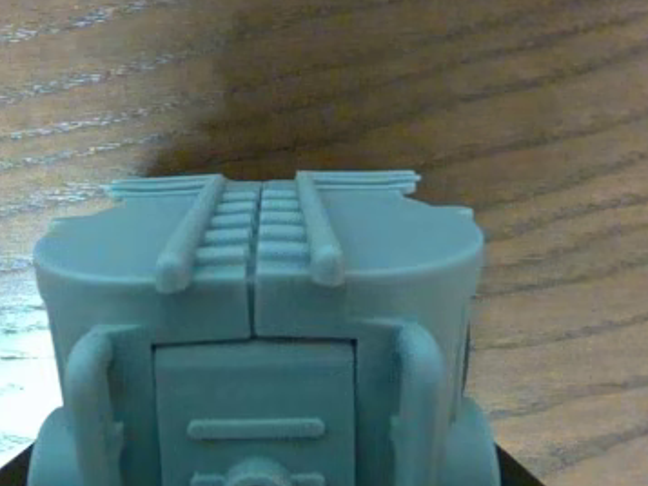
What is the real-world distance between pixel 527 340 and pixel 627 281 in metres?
0.023

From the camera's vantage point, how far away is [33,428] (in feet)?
0.415

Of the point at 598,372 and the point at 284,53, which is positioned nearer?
the point at 284,53

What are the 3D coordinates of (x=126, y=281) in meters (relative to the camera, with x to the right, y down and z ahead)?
(-0.020, 0.004, 0.059)

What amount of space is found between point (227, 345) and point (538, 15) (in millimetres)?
86

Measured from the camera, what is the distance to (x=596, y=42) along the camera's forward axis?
4.41 inches

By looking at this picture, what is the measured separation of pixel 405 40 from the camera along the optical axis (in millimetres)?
110

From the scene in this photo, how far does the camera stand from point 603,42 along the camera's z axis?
112 mm

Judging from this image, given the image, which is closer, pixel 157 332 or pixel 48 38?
pixel 157 332

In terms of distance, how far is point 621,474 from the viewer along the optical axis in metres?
0.138

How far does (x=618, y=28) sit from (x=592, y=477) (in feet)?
0.314

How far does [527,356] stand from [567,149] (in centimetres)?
4.3

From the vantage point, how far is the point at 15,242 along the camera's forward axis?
11.5cm

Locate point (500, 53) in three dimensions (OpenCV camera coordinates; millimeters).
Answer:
(32, -35, 111)

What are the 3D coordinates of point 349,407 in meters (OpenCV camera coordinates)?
(0.003, 0.017, 0.062)

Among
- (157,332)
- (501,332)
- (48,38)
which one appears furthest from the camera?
(501,332)

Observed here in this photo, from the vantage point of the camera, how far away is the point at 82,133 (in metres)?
0.110

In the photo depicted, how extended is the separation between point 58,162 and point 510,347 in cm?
10.0

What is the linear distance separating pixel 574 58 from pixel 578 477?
0.091 meters

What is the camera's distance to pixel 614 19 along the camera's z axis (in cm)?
11.1

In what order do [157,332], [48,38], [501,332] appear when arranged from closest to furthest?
[157,332] < [48,38] < [501,332]

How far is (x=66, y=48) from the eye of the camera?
4.15 inches

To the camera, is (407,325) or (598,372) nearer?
(407,325)
